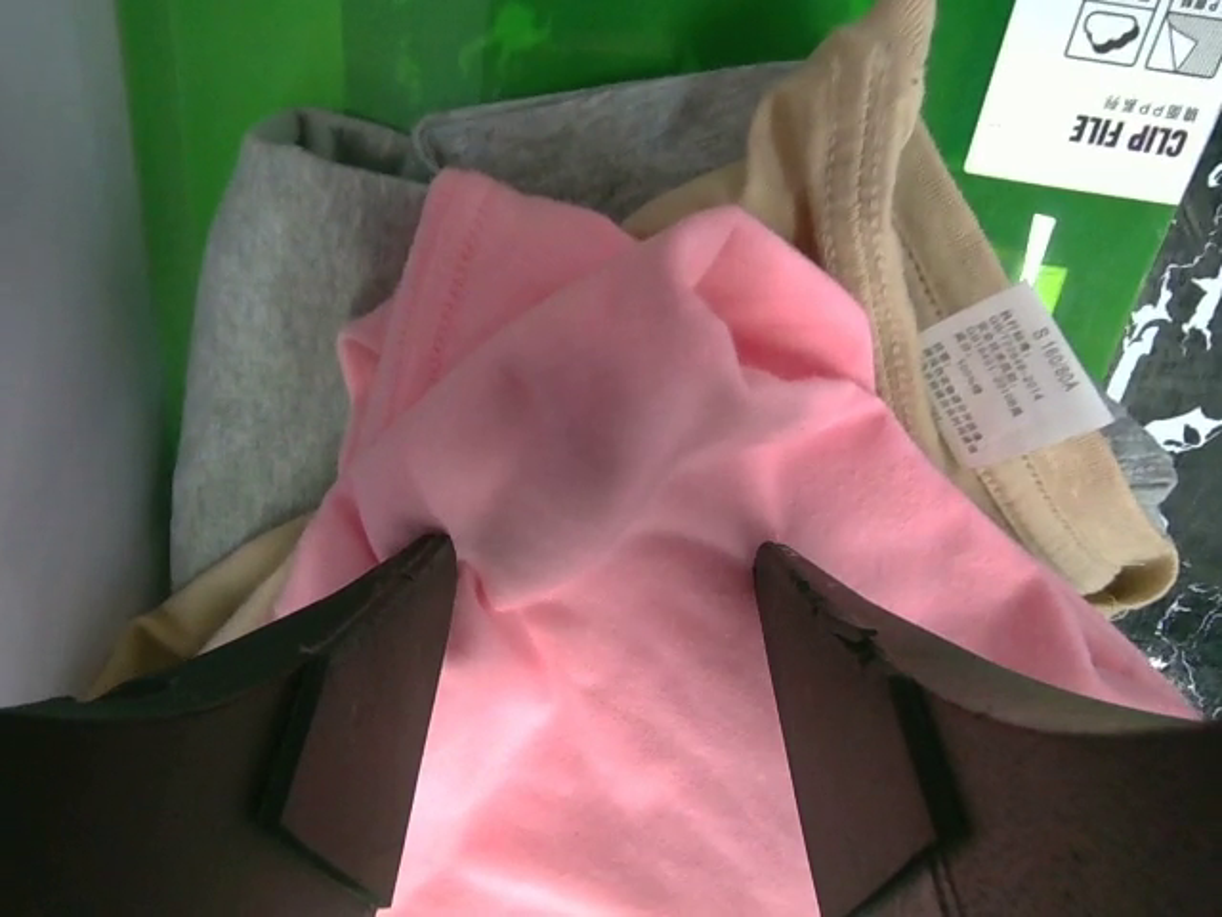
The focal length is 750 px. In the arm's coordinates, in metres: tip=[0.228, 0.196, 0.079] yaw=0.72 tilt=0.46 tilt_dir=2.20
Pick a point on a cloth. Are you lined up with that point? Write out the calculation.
Cloth: at (613, 411)
Where the gripper would land: (604, 562)
Offset right in the image: about 0.001 m
Offset up in the image: about 0.034 m
Image right, in the arm's axes = (cos(yaw), sin(yaw)) = (cos(0.72), sin(0.72)) = (0.752, 0.659)
Image up, in the arm's axes = (-sin(yaw), cos(yaw)) = (-0.659, 0.752)
Move = offset right * image right + offset up * image up = 0.001 * (0.752, 0.659) + 0.034 * (-0.659, 0.752) = (-0.022, 0.026) m
Goal = tip + move = (0.228, 0.196) + (-0.022, 0.026) = (0.206, 0.222) m
Distance to move = sqrt((-0.022)^2 + 0.026^2) = 0.034 m
Lined up (within 0.02 m)? 0.034 >= 0.02, so no
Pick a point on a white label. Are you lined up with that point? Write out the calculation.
White label: at (1104, 90)
Where the gripper would land: (604, 562)
Offset right in the image: about 0.114 m
Offset up in the image: about 0.090 m
Image right, in the arm's axes = (cos(yaw), sin(yaw)) = (cos(0.72), sin(0.72)) = (0.752, 0.659)
Image up, in the arm's axes = (-sin(yaw), cos(yaw)) = (-0.659, 0.752)
Move = offset right * image right + offset up * image up = 0.114 * (0.752, 0.659) + 0.090 * (-0.659, 0.752) = (0.026, 0.143) m
Goal = tip + move = (0.228, 0.196) + (0.026, 0.143) = (0.254, 0.339) m
Distance to move = sqrt(0.026^2 + 0.143^2) = 0.145 m
Lined up (within 0.02 m)? 0.145 >= 0.02, so no
